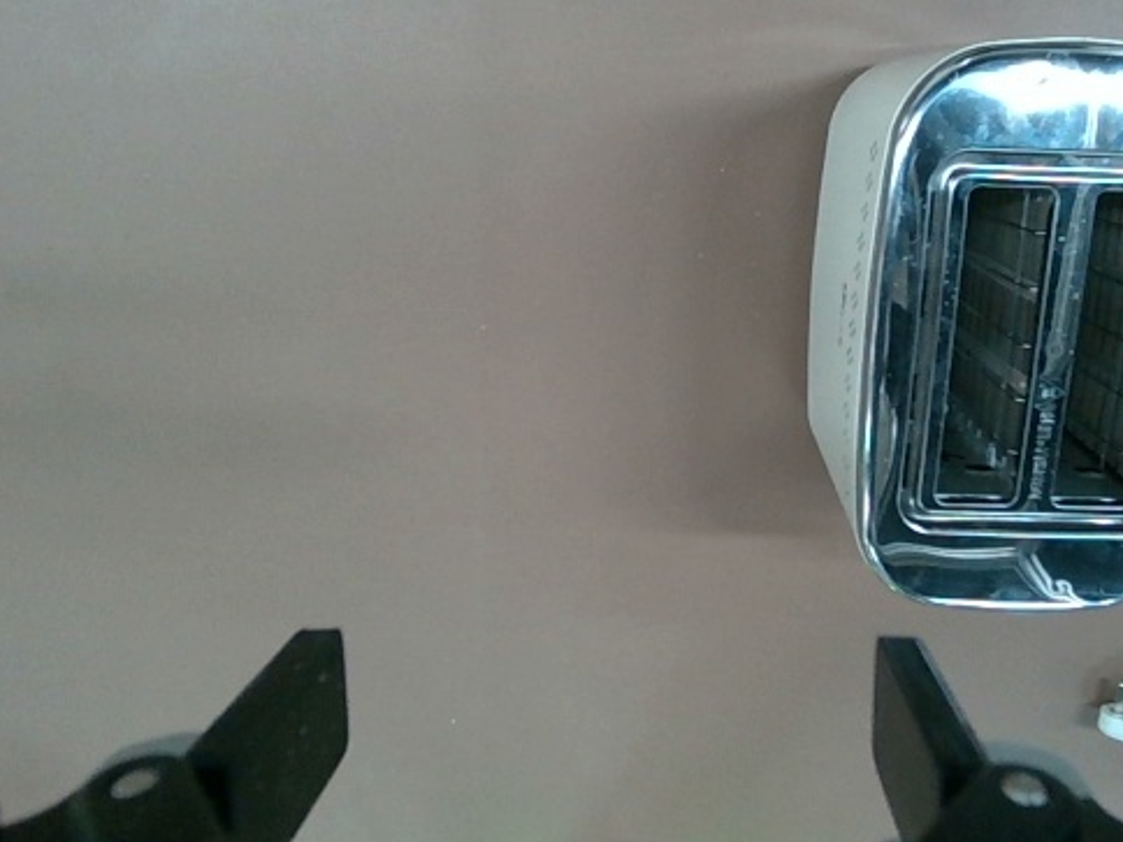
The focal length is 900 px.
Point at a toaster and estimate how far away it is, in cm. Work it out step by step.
Position in the image: (1052, 325)
Edges: (997, 604), (1050, 43)
Apparent size = sqrt((1050 - 997)^2 + (604 - 43)^2) = 563 px
Real size ≈ 24.4 cm
Depth = focal length * real size / apparent size = 900 * 24.4 / 563 = 39.0 cm
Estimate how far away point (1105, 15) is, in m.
0.51
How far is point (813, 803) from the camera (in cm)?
64.5
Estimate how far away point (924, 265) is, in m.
0.37
